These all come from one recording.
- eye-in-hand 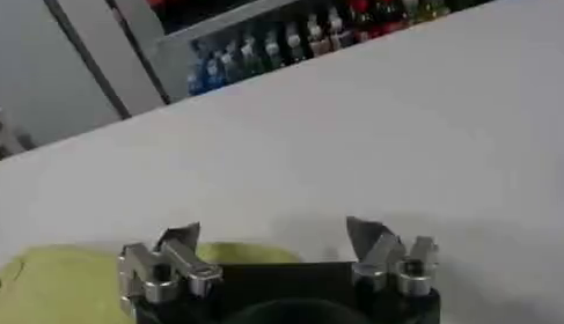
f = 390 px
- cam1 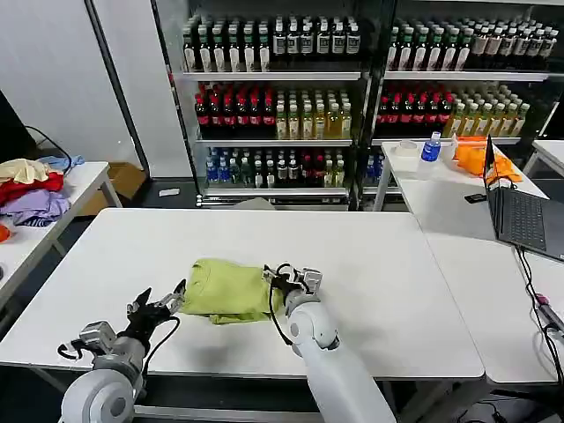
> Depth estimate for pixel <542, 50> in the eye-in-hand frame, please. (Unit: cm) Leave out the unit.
32.9
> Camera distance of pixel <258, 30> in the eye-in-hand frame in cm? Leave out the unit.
137.9
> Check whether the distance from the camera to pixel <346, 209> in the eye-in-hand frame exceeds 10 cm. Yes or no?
yes
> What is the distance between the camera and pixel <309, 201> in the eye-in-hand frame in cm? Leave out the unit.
28.7
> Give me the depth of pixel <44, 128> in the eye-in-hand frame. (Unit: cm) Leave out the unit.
219.0
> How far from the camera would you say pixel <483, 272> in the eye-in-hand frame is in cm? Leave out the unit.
20.0
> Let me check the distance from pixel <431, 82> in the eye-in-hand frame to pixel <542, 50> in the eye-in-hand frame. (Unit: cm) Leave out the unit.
9.2
